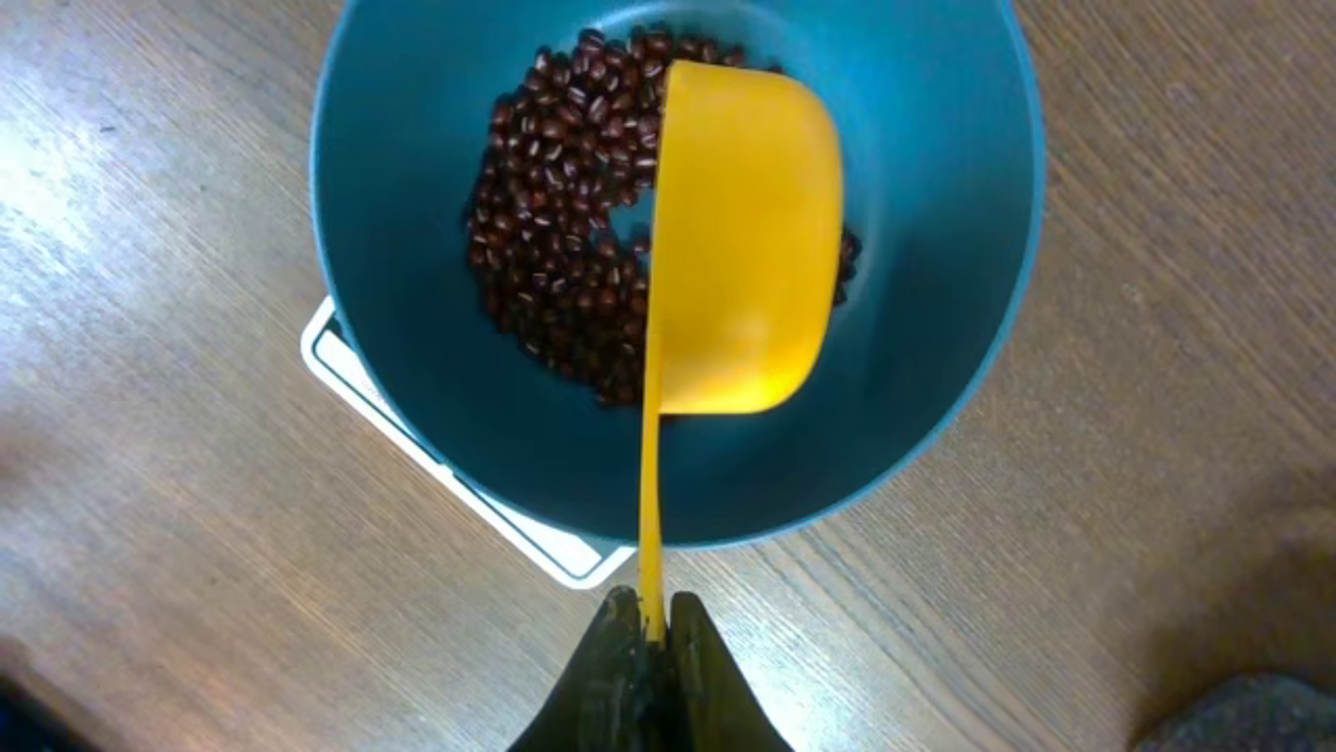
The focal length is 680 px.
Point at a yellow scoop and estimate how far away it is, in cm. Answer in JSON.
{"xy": [742, 232], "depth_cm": 10.4}
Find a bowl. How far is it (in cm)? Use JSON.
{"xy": [940, 314], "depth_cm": 17.9}
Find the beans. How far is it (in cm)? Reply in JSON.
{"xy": [554, 209], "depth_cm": 21.3}
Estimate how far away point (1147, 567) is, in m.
0.27
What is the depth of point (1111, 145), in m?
0.24
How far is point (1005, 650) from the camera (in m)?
0.28
